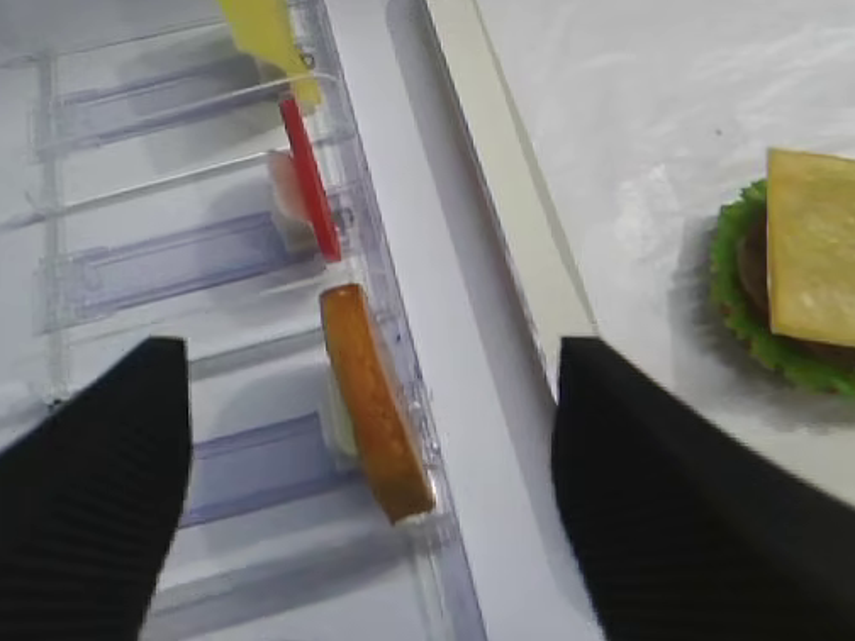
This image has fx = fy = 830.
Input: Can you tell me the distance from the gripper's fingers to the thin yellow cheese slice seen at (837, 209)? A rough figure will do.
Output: ~31 cm
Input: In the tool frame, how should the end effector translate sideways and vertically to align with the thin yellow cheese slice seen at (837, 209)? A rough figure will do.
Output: right by 20 cm and down by 6 cm
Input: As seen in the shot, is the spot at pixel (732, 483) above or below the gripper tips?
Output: below
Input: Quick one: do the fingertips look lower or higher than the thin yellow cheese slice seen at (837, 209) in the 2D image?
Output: lower
